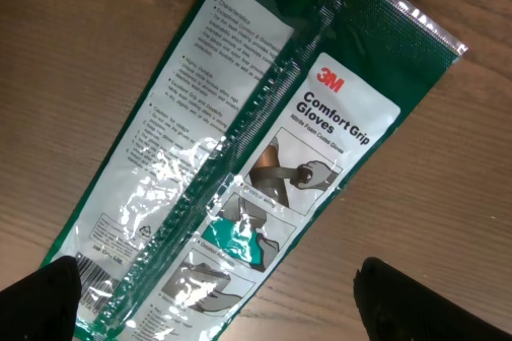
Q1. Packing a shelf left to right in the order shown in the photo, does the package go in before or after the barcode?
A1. After.

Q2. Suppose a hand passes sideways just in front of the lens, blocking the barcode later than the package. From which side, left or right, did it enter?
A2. Right.

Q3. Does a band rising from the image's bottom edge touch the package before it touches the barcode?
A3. No.

